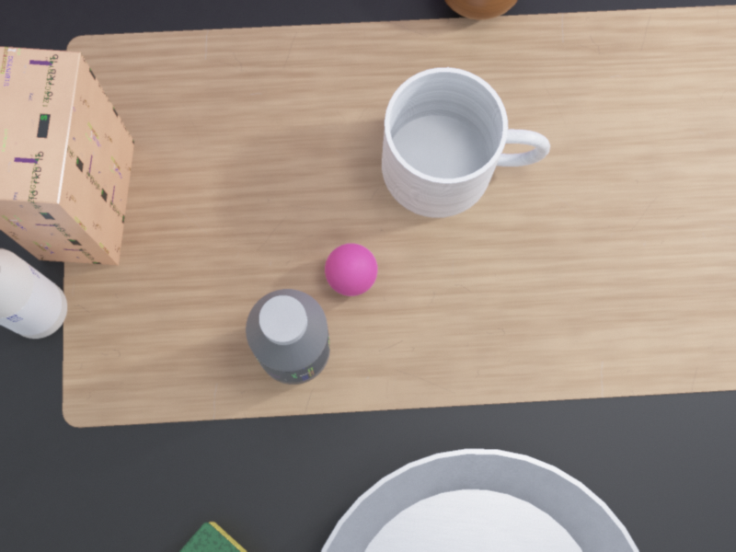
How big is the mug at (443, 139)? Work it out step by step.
Physical size ≈ 10.7 cm
Opposite edges: (385, 179), (501, 101)
Size in the image = √((501 - 385)² + (179 - 101)²) = 140 px
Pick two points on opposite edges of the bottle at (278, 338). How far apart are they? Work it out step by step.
Physical size ≈ 5.3 cm
Opposite edges: (249, 346), (326, 327)
Size in the image = √((326 - 249)² + (346 - 327)²) = 79 px
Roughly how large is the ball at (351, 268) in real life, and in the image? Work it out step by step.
Physical size ≈ 3.9 cm
Opposite edges: (332, 288), (369, 251)
Size in the image = √((369 - 332)² + (288 - 251)²) = 52 px
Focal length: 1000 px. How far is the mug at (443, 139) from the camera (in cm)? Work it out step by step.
Depth = focal length · physical size / size in the image = 1000 · 10.7 / 140 = 76.4 cm
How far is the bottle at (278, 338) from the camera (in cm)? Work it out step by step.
Depth = focal length · physical size / size in the image = 1000 · 5.3 / 79 = 67.1 cm
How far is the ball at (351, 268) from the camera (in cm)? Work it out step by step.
Depth = focal length · physical size / size in the image = 1000 · 3.9 / 52 = 75.0 cm
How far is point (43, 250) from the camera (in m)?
0.73
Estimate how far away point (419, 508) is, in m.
0.72
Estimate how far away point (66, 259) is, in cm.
75.8
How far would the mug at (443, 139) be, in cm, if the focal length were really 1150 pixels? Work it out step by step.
Depth = focal length · physical size / size in the image = 1150 · 10.7 / 140 = 87.9 cm
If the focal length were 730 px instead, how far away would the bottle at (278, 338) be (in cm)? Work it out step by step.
Depth = focal length · physical size / size in the image = 730 · 5.3 / 79 = 49.0 cm
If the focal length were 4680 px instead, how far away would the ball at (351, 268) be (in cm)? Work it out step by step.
Depth = focal length · physical size / size in the image = 4680 · 3.9 / 52 = 351.0 cm
